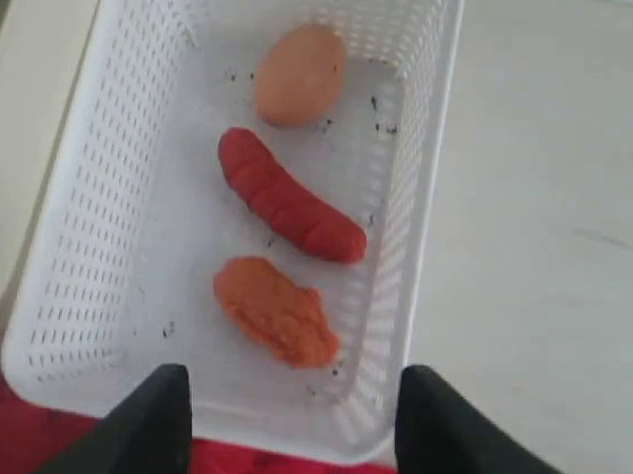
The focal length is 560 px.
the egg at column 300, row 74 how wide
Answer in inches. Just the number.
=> 1.8
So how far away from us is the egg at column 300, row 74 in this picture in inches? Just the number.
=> 11.2
